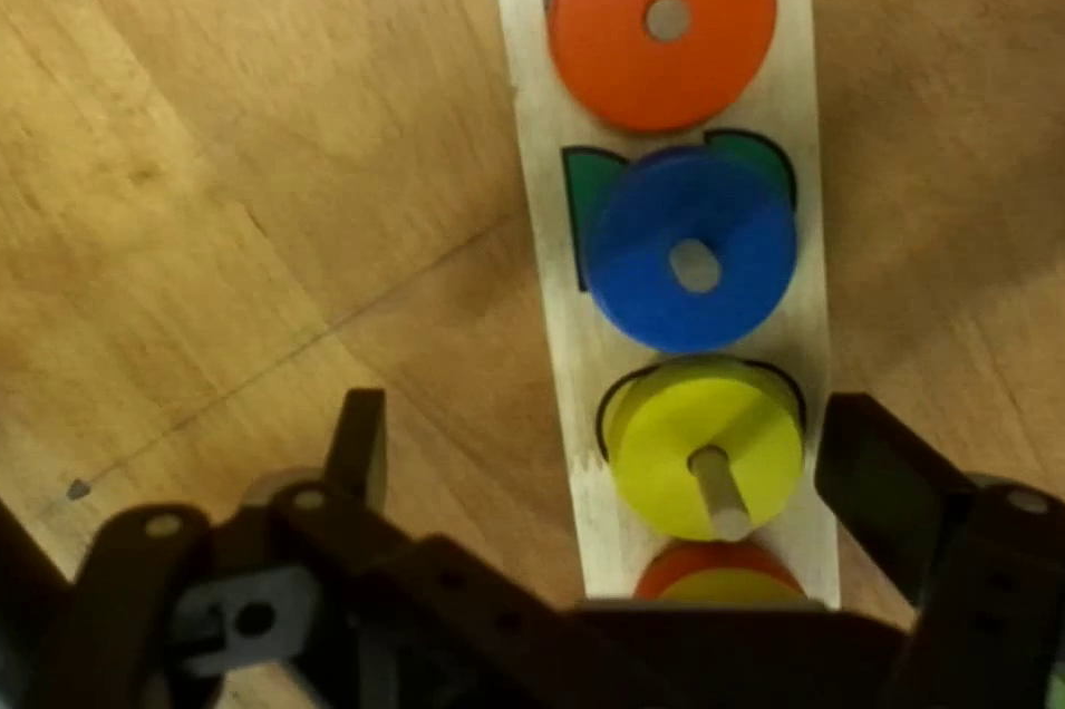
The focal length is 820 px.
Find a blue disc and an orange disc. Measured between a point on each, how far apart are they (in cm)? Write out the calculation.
Blue disc: at (689, 252), depth ~ 16.1 cm
Orange disc: at (617, 64), depth ~ 15.4 cm
Gap in the image plane ~ 3.8 cm
Depth gap = 16.1 - 15.4 = 0.7 cm
Distance = sqrt(gap in the image plane**2 + depth gap**2) = sqrt(3.8**2 + 0.7**2) = 3.9 cm
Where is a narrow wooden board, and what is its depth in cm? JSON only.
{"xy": [617, 559], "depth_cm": 19.8}
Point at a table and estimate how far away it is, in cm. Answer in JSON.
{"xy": [238, 274], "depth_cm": 18.6}
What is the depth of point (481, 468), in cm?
19.5
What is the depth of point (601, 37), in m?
0.152
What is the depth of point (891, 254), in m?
0.171
